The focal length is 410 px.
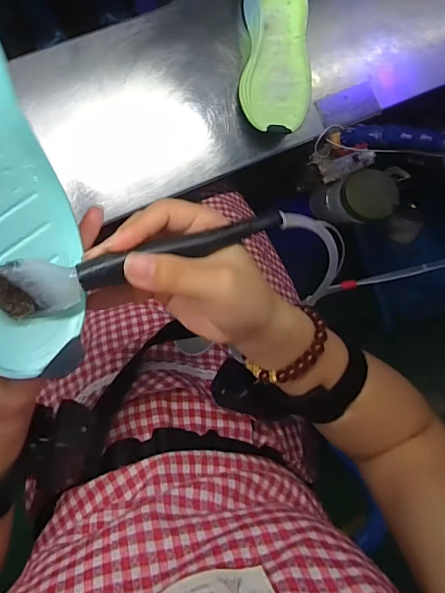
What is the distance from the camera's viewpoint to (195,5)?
0.473 meters

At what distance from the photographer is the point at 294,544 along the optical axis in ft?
0.891

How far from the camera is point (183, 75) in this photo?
0.480 metres

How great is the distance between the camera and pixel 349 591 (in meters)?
0.249

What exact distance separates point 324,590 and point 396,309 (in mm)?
1204

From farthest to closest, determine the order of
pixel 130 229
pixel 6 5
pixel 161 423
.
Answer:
pixel 6 5 → pixel 161 423 → pixel 130 229

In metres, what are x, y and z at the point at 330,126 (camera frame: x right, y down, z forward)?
(0.143, -0.233, 0.538)

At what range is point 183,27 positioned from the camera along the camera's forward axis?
1.550 ft

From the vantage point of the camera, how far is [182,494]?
309 millimetres

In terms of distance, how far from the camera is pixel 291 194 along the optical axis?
68.3 cm

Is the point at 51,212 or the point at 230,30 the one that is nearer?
the point at 51,212

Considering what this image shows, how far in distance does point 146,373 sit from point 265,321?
0.182m

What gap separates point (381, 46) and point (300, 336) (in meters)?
0.503

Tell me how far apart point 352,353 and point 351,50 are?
0.449 metres

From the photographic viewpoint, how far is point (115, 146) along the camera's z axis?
477mm

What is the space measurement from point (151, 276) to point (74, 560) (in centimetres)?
17.6

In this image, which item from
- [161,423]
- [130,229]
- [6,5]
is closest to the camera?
[130,229]

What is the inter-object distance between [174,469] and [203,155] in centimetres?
34.6

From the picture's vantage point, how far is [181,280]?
216mm

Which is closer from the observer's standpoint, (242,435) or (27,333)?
(27,333)

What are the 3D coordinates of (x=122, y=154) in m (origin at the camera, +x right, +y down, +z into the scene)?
(-0.129, -0.182, 0.481)

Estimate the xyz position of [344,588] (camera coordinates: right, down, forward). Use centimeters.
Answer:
(5.4, 13.4, 25.0)
